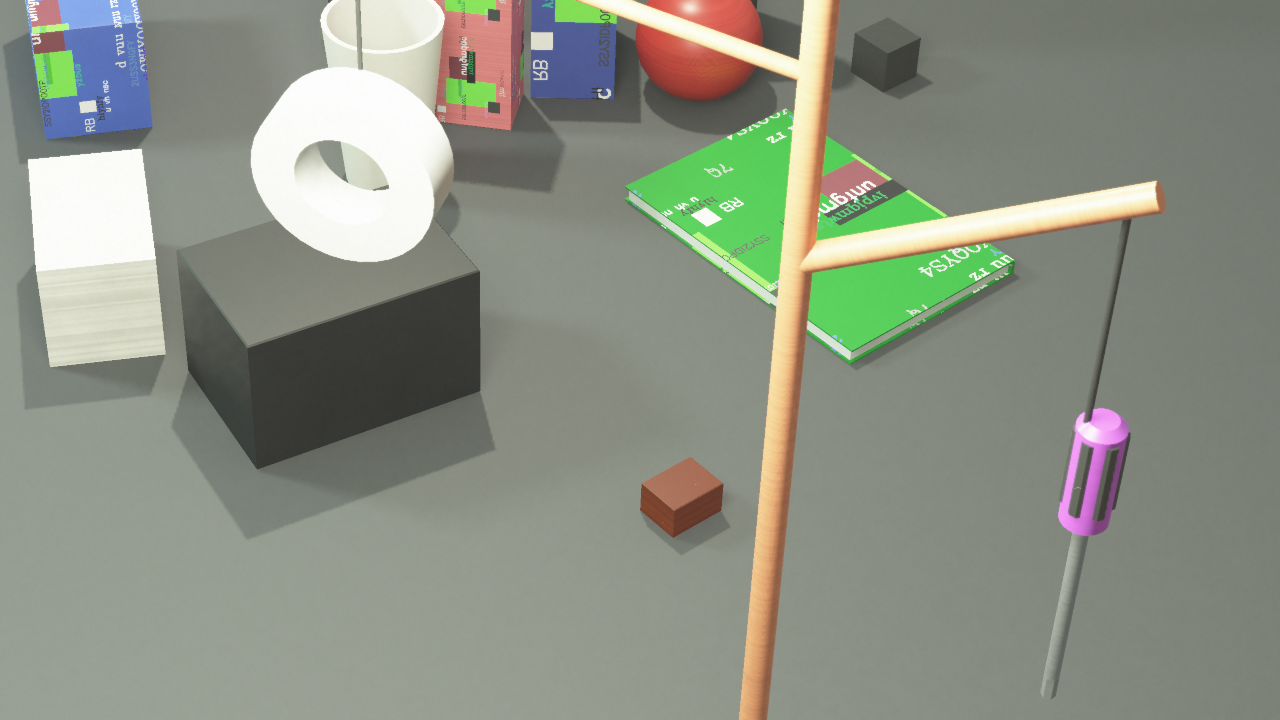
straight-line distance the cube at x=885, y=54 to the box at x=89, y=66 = 0.46 metres
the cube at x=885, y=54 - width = 0.04 metres
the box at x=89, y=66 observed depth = 1.45 metres
